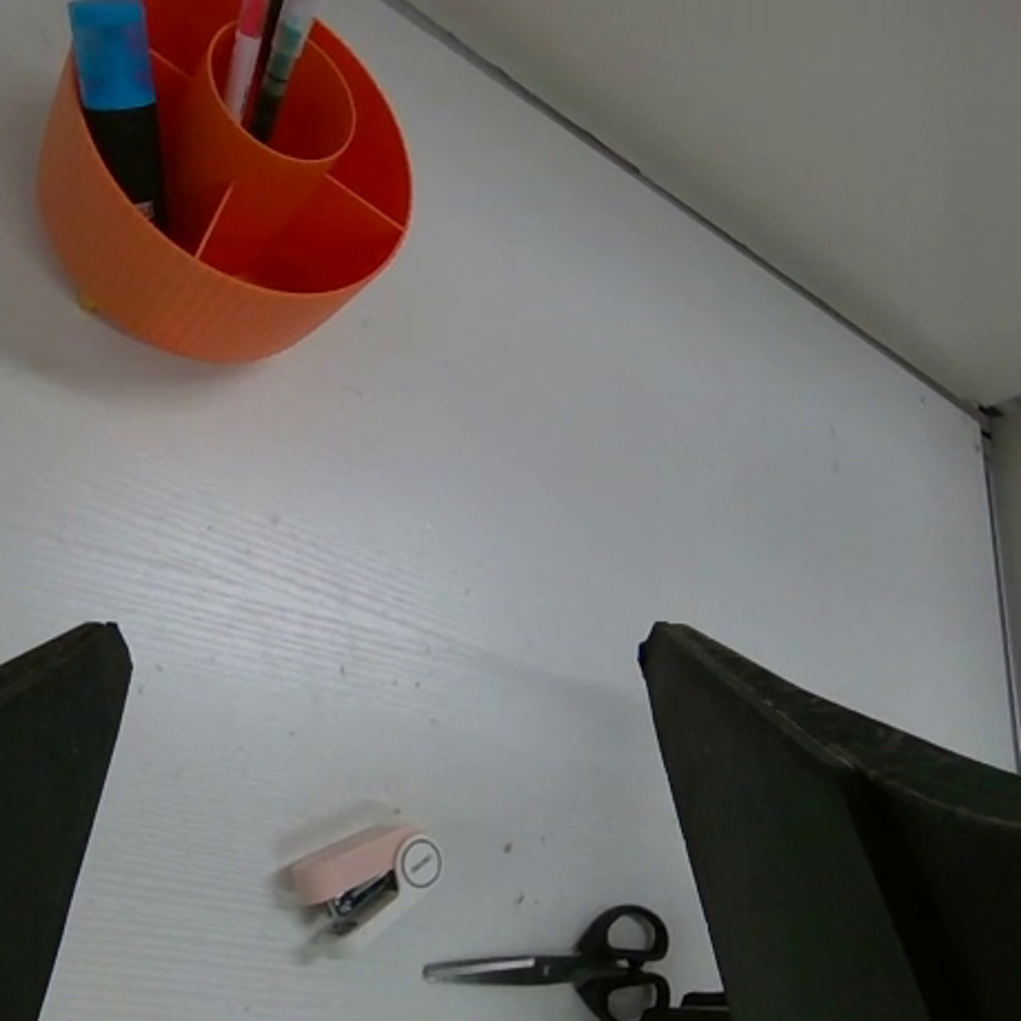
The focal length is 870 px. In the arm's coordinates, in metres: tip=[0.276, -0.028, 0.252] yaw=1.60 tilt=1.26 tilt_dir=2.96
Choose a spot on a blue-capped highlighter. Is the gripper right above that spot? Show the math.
Blue-capped highlighter: at (118, 94)
Spot straight below the gripper: (75, 744)
Gap right in the image ~ -0.032 m, after correcting for the viewing angle (in raw pixels, the point is right of the landing spot)
Gap up in the image ~ 0.218 m
Image right, in the arm's axes = (cos(yaw), sin(yaw)) = (cos(1.60), sin(1.60)) = (-0.029, 1.000)
Image up, in the arm's axes = (-sin(yaw), cos(yaw)) = (-1.000, -0.029)
Move = gap right * image right + gap up * image up = -0.032 * (-0.029, 1.000) + 0.218 * (-1.000, -0.029) = (-0.217, -0.038) m
Target = tip + move = (0.276, -0.028) + (-0.217, -0.038) = (0.059, -0.066) m
Distance to move = sqrt((-0.217)**2 + (-0.038)**2) = 0.220 m
Lined up (within 0.02 m)? 0.220 >= 0.02, so no
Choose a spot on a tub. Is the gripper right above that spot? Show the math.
Tub: at (229, 198)
Spot straight below the gripper: (75, 744)
Gap right in the image ~ 0.018 m
Gap up in the image ~ 0.207 m
Image right, in the arm's axes = (cos(yaw), sin(yaw)) = (cos(1.60), sin(1.60)) = (-0.029, 1.000)
Image up, in the arm's axes = (-sin(yaw), cos(yaw)) = (-1.000, -0.029)
Move = gap right * image right + gap up * image up = 0.018 * (-0.029, 1.000) + 0.207 * (-1.000, -0.029) = (-0.208, 0.012) m
Target = tip + move = (0.276, -0.028) + (-0.208, 0.012) = (0.068, -0.016) m
Distance to move = sqrt((-0.208)**2 + 0.012**2) = 0.208 m
Lined up (within 0.02 m)? 0.208 >= 0.02, so no
